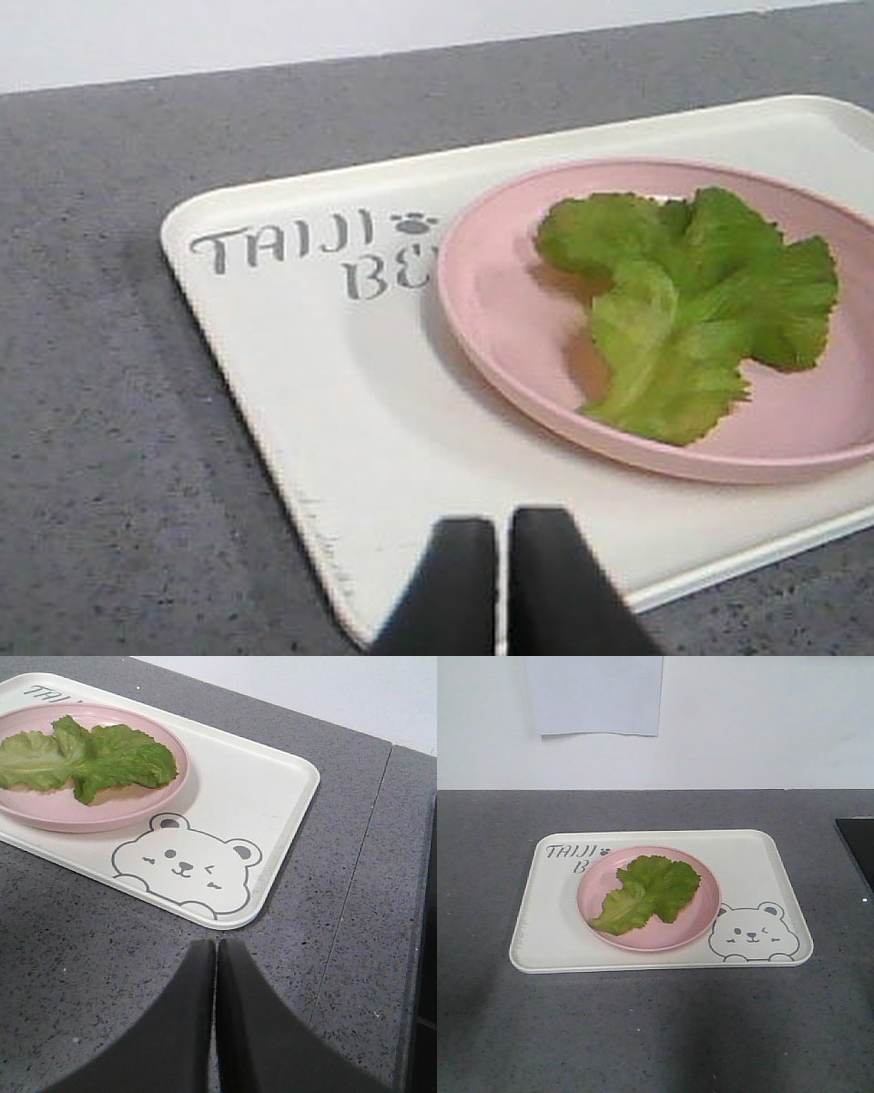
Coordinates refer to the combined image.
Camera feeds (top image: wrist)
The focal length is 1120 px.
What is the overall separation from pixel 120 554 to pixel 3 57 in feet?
1.119

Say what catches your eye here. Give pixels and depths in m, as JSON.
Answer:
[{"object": "leaf", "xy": [690, 310], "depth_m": 0.428}]

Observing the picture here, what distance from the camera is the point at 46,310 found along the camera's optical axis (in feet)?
1.462

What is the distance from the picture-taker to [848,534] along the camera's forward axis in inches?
14.28

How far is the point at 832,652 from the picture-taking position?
0.325m

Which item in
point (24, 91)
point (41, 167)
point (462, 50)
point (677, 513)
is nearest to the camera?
point (677, 513)

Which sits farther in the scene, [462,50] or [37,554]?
[462,50]

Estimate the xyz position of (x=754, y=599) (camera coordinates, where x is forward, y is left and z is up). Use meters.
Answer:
(0.340, -0.096, -0.082)

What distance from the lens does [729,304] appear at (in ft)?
1.404

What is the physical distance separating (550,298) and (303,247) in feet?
0.362

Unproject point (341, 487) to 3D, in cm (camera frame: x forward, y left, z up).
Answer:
(36.8, 3.1, -5.1)

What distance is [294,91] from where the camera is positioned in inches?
24.41

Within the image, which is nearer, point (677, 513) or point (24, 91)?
point (677, 513)

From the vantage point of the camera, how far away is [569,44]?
696 millimetres

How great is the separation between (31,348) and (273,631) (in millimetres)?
165

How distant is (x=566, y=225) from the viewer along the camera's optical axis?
1.546 feet

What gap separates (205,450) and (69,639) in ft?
0.266

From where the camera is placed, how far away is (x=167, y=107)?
0.597 m
